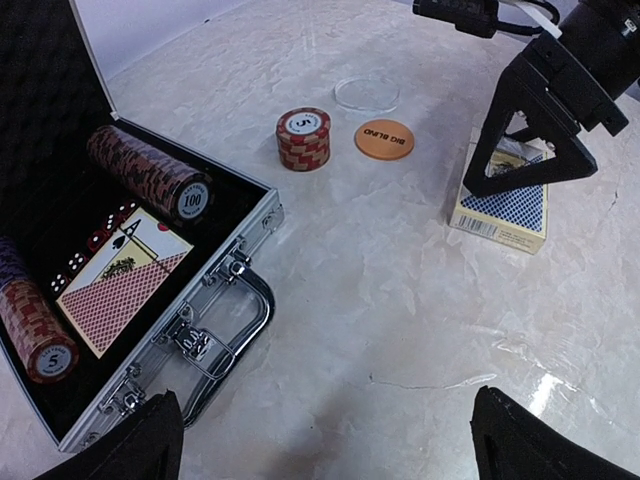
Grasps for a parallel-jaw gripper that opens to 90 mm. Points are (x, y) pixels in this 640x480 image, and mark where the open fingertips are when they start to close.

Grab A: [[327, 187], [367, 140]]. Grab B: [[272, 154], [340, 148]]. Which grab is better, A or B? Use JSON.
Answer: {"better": "B", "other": "misses"}

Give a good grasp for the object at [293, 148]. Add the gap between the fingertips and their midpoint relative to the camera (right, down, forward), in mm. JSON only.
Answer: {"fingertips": [[267, 154], [344, 143]], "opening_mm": 61, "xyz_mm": [-12, -72, 269]}

